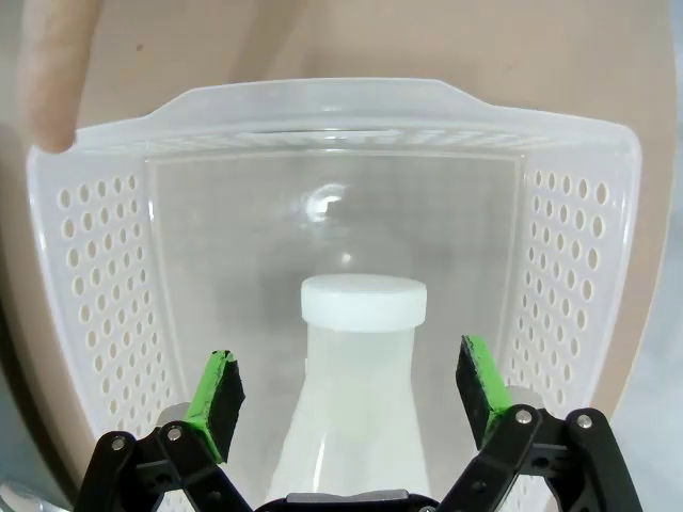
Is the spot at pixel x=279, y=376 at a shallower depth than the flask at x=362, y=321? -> No.
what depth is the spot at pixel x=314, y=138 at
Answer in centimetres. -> Depth: 17.3 centimetres.
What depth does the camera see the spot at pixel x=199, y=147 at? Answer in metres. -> I'd estimate 0.173 metres.
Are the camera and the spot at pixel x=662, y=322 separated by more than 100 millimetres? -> Yes.
